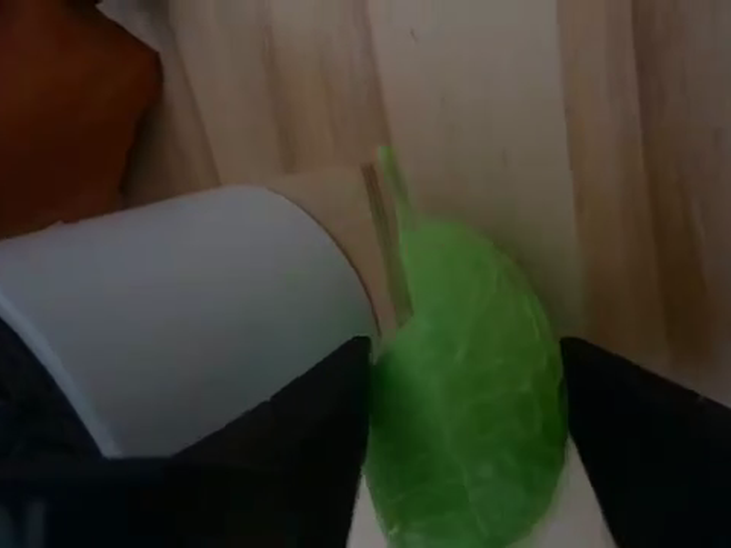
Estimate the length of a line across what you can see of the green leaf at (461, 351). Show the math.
Physical size ~ 3.5 cm
Edge pixels: (384, 348), (561, 357)
Size in the image = sqrt((561 - 384)**2 + (357 - 348)**2) = 177 px
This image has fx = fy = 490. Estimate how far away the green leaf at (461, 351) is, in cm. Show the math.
Distance from the camera = focal length * physical size / size in the image = 490 * 3.5 / 177 = 9.7 cm
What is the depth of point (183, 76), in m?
0.151
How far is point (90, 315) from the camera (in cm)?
9.4
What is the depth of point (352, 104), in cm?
12.3
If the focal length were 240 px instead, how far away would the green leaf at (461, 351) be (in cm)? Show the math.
Distance from the camera = focal length * physical size / size in the image = 240 * 3.5 / 177 = 4.7 cm
